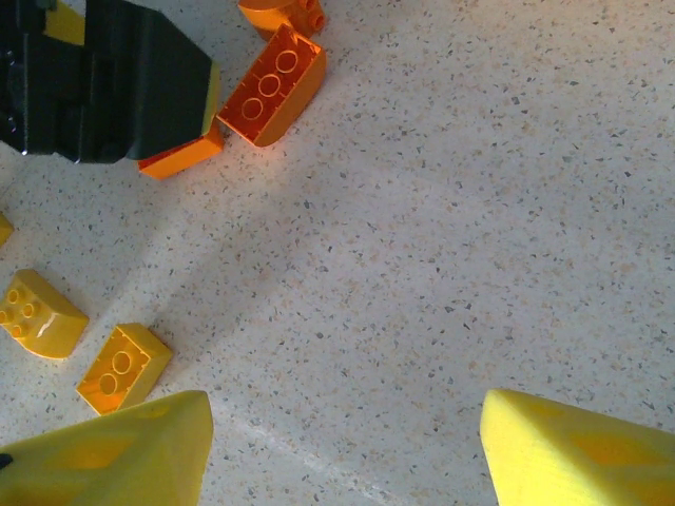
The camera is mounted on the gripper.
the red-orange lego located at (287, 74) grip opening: 4 centimetres
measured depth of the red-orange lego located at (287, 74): 23 centimetres
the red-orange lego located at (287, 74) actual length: 6 centimetres
